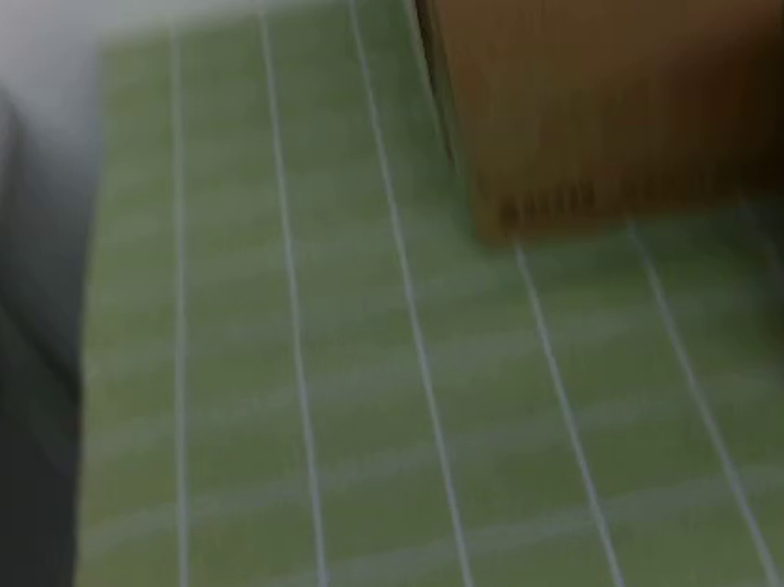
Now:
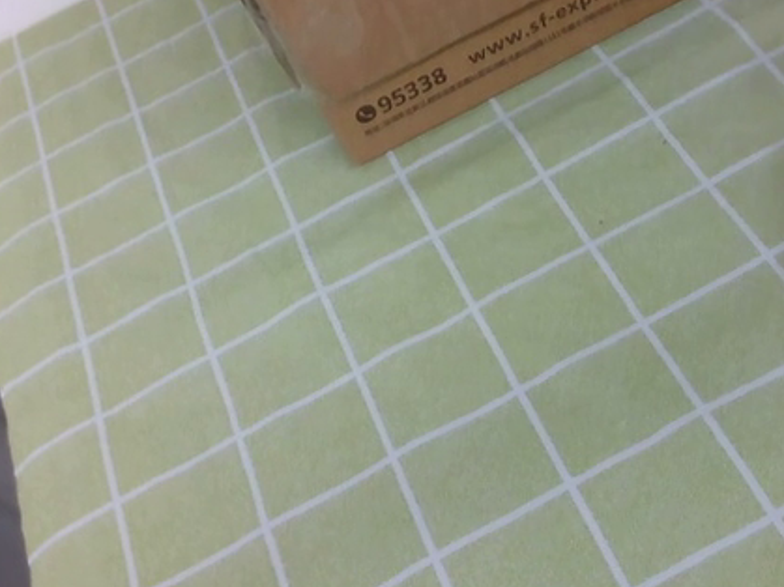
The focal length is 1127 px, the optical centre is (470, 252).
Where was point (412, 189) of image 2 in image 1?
[532, 286]
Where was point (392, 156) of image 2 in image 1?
[518, 249]
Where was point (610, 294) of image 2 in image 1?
[707, 447]
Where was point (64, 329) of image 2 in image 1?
[165, 330]
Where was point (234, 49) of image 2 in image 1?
[386, 107]
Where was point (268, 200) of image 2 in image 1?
[388, 260]
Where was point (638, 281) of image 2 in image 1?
[737, 442]
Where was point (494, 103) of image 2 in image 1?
[628, 228]
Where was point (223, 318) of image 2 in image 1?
[322, 363]
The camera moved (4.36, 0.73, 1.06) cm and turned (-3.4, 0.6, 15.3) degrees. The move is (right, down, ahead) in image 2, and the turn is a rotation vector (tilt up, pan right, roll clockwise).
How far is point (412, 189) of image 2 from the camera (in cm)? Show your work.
Match in image 1: (532, 286)
Lens distortion: small
Corrected for the turn = (532, 286) rotated by (3.4, -0.6, -15.3) degrees = (518, 204)
Parallax in x = 518 - 412 = 106 px
Pixels from centre = 518 - 470 = 48 px
Depth = (focal length * move right - pixels from centre * move ahead) / parallax = (1127 * 4.36 - 48 * 1.06) / 106 = (4913.72 - 50.88) / 106 = 4862.84 / 106 = 45.9 cm
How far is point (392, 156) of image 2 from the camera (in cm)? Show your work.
Match in image 1: (518, 249)
Lens distortion: small
Corrected for the turn = (518, 249) rotated by (3.4, -0.6, -15.3) degrees = (495, 172)
Parallax in x = 495 - 392 = 103 px
Pixels from centre = 495 - 470 = 25 px
Depth = (focal length * move right - pixels from centre * move ahead) / parallax = (1127 * 4.36 - 25 * 1.06) / 103 = (4913.72 - 26.5) / 103 = 4887.22 / 103 = 47.4 cm
